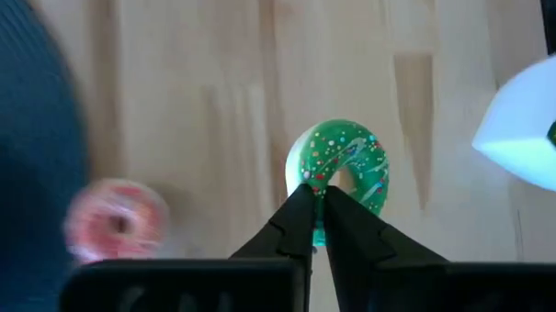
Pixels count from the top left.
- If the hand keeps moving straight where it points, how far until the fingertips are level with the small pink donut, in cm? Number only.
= 4.8
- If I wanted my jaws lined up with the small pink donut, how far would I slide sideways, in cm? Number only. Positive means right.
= -11.2
